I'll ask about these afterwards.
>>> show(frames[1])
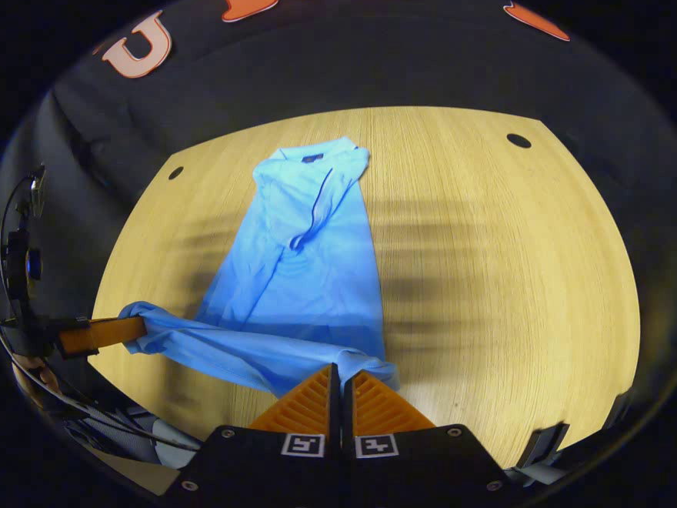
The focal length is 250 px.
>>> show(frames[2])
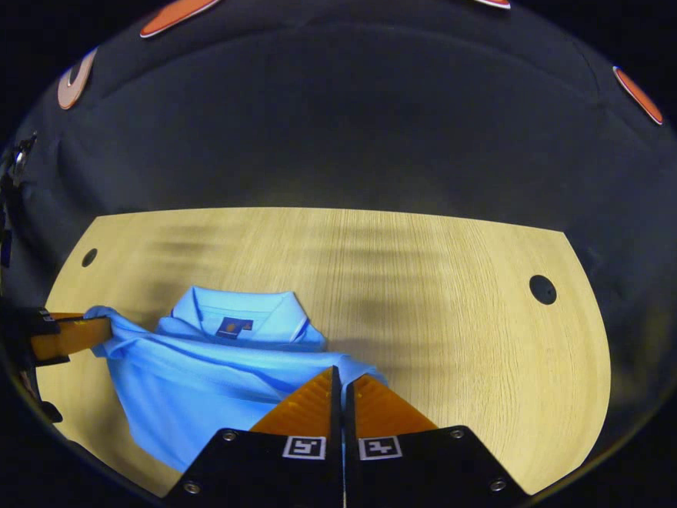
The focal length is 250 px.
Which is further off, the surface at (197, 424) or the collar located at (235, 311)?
the collar located at (235, 311)
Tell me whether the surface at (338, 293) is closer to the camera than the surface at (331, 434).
no
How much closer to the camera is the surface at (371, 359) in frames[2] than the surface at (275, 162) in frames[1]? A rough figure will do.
168 millimeters
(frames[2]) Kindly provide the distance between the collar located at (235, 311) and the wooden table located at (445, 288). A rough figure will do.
256 millimeters
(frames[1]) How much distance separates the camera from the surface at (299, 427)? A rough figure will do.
75 millimeters
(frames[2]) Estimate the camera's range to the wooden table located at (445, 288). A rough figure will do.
282 millimeters
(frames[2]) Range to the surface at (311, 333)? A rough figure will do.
245 millimeters
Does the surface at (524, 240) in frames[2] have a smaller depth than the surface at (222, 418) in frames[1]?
no
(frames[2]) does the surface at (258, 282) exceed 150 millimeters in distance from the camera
yes
